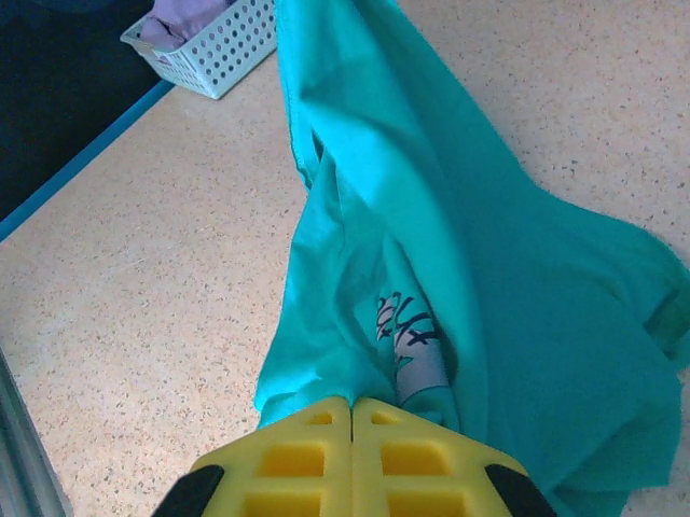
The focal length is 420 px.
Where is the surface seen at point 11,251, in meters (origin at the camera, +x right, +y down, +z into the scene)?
(-0.454, -0.015, 0.565)

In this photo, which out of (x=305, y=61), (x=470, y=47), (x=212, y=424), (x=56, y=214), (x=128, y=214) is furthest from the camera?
(x=56, y=214)

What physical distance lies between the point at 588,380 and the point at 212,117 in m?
0.532

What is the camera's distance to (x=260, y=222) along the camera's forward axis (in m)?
0.421

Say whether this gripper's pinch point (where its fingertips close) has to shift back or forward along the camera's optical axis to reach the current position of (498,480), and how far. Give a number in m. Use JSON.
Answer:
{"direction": "back", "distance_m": 0.034}

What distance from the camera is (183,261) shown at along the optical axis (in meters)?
0.430

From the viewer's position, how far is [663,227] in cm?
28.0

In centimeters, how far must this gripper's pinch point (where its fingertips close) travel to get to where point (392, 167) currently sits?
12.2

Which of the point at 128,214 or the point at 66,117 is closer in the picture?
the point at 128,214

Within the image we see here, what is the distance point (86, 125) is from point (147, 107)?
0.100 metres

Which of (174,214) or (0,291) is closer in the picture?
(174,214)

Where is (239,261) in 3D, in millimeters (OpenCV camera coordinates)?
(-101, -2, 402)

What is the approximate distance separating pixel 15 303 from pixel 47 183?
0.256 m

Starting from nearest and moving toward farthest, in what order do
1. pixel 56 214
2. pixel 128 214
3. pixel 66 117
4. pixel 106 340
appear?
pixel 106 340
pixel 128 214
pixel 56 214
pixel 66 117

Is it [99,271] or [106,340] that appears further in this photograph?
[99,271]

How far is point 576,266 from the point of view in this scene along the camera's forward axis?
0.860 ft

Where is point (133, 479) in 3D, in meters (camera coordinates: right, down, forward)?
(-0.160, 0.163, 0.313)

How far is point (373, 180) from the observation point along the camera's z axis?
19.3 centimetres

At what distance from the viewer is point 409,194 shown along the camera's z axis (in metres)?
0.179

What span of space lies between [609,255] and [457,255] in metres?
0.168

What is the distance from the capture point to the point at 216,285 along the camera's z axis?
1.294 feet

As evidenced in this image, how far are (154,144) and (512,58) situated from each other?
18.43 inches

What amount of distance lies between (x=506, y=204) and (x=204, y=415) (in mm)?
270

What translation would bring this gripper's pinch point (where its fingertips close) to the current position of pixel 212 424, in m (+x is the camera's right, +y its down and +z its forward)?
(-0.102, 0.087, 0.223)

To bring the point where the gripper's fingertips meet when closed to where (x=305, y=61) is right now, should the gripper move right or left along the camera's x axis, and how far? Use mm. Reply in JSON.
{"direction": "left", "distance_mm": 22}

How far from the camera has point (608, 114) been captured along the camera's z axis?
1.135 ft

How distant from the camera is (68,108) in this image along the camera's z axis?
649mm
